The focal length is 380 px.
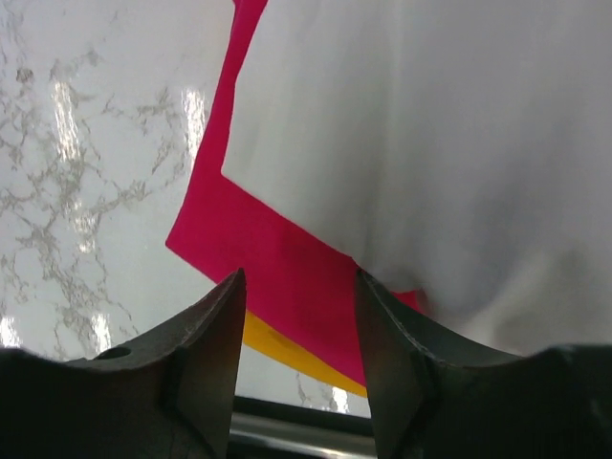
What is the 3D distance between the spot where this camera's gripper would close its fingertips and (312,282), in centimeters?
1.1

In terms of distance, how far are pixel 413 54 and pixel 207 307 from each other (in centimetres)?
9.6

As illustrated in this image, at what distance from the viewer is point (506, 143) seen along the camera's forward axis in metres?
0.112

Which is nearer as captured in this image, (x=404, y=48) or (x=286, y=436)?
(x=404, y=48)

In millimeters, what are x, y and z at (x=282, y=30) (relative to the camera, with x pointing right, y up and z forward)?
(-7, 64, 119)

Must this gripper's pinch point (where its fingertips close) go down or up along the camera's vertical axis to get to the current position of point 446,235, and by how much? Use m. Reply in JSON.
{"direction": "up", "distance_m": 0.019}

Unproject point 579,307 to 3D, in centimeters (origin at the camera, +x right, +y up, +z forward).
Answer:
(8.7, -2.4, 11.7)

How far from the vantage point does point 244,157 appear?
0.138 metres

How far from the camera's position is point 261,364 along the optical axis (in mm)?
282

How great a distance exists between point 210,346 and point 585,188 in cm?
11.5

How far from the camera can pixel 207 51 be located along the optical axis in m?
0.212

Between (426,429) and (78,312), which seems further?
(78,312)

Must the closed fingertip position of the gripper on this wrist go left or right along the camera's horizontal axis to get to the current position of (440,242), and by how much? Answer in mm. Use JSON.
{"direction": "right", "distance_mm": 47}

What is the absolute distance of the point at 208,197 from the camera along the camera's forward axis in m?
0.175

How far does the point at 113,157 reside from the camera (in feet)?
0.795

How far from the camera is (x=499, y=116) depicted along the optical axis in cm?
11.0

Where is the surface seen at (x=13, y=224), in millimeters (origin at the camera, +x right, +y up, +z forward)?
(-214, 4, 272)

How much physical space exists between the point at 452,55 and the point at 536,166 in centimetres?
4.2

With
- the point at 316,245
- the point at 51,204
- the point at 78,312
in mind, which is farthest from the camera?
the point at 78,312

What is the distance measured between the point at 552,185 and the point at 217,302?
0.106 m

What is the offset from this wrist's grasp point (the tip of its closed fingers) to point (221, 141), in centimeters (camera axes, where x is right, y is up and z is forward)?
(-3.4, 6.0, 1.5)

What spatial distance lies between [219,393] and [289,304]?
69mm

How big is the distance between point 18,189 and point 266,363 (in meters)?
0.217

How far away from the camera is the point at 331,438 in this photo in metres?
0.292

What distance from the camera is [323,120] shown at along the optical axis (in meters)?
0.123

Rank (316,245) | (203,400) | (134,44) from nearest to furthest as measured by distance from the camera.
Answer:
(203,400) → (316,245) → (134,44)

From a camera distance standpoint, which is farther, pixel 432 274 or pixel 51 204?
pixel 51 204
